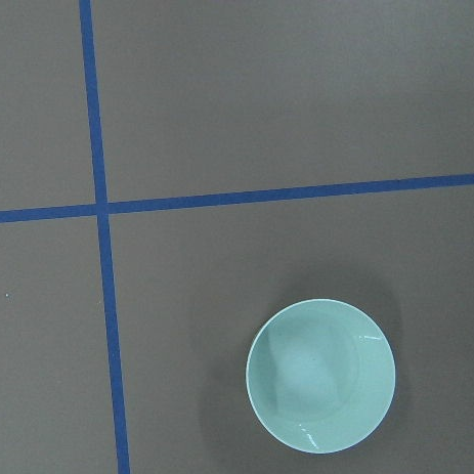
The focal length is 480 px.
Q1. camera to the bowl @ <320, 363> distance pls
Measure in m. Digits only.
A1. 0.418

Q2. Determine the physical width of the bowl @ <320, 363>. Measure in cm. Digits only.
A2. 11.9

